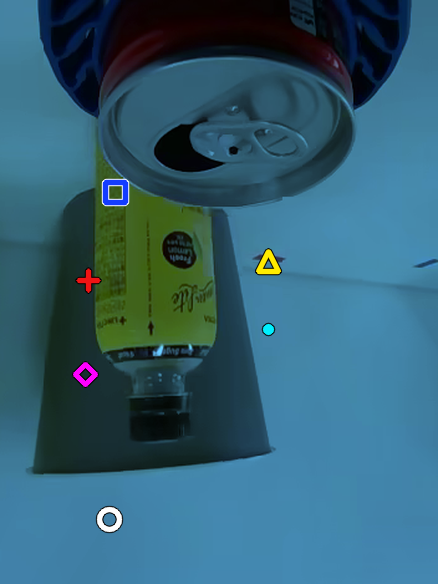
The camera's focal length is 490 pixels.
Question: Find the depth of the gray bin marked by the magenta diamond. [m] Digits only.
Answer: 0.359

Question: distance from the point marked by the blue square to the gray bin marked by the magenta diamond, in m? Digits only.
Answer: 0.161

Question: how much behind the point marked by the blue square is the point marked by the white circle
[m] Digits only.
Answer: 0.242

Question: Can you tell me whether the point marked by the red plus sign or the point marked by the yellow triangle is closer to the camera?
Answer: point marked by the red plus sign

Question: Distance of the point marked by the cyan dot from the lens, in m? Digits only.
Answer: 0.659

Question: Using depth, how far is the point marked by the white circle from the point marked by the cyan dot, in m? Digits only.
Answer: 0.299

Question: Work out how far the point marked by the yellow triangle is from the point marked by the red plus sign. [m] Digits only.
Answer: 0.312

